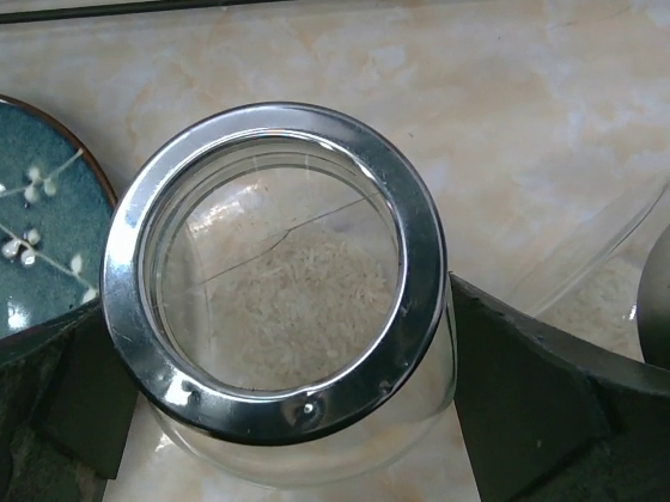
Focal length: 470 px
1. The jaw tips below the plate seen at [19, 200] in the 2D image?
yes
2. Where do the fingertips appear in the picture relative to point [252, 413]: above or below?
above
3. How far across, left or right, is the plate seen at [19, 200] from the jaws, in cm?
12.2 to the left
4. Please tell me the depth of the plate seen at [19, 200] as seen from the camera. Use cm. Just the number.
20.3
